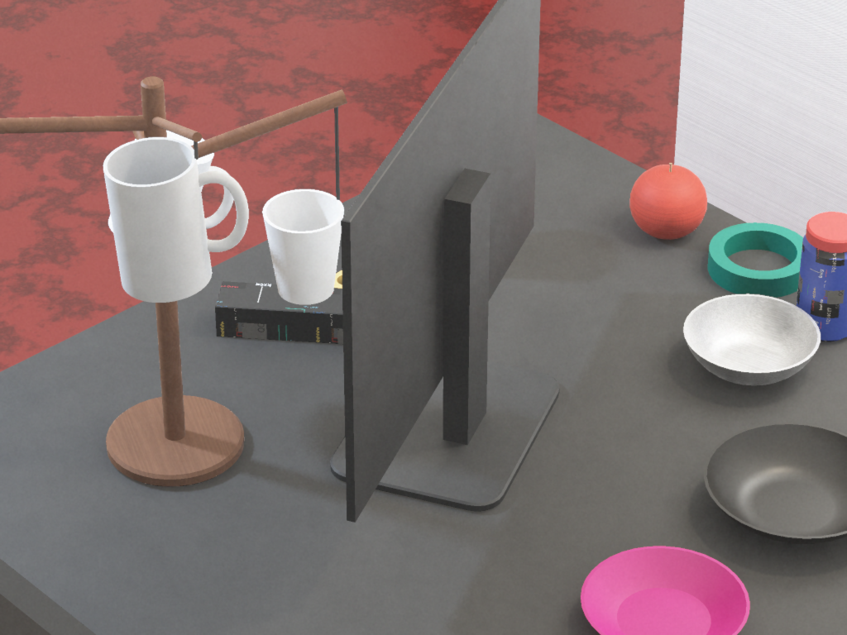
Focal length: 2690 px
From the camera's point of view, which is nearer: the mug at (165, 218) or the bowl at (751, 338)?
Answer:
the mug
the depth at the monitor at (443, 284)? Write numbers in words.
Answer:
two hundred forty-five centimetres
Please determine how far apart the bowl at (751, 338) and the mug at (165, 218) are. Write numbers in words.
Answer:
seventy-six centimetres
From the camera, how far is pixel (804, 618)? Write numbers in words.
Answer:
two hundred thirty-five centimetres
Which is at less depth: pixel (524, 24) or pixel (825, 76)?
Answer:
pixel (524, 24)
